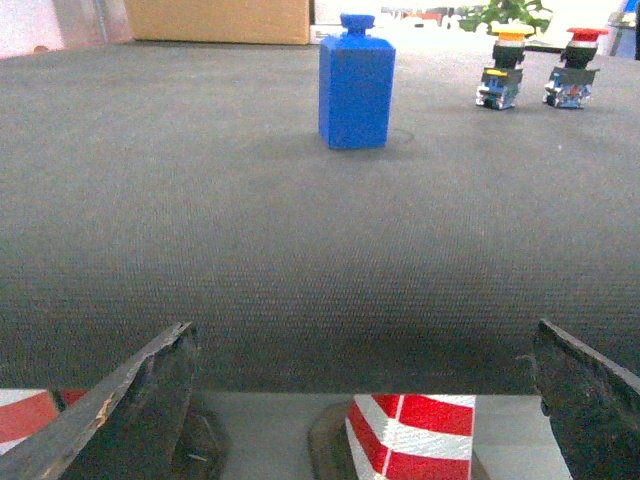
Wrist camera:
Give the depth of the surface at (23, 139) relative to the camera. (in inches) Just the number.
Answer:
12.0
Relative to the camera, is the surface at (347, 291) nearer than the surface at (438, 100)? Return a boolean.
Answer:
true
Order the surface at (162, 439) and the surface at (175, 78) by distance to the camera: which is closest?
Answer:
surface at (162, 439)
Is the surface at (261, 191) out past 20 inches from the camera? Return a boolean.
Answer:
false
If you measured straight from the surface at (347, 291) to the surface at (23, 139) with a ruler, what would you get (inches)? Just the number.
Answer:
11.6
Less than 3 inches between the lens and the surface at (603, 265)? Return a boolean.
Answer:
false
